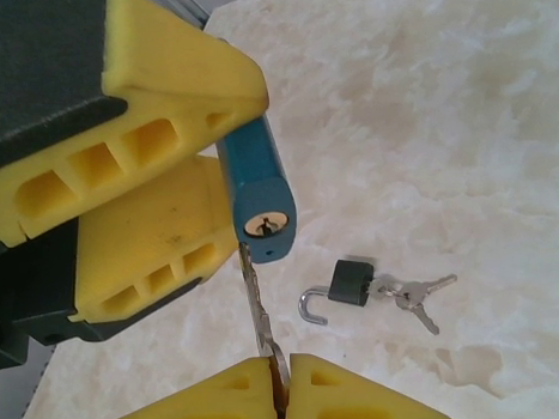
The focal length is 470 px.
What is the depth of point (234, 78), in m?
0.102
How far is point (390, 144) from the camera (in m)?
0.397
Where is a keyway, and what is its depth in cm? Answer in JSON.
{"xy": [268, 226], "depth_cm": 11.5}
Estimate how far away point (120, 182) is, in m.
0.098
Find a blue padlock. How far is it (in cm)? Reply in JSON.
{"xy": [253, 182], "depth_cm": 10.0}
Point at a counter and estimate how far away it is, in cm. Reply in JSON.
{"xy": [510, 92], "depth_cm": 34.4}
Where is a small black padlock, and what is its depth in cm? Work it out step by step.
Position in the image: (350, 281)
Edges: (345, 303), (356, 262)
Span in pixels = √((356 − 345)² + (303 − 262)²) = 42 px
Actual span ≈ 3.2 cm
Distance = focal length × actual span ÷ span in pixels = 470 × 3.2 ÷ 42 = 35.8 cm
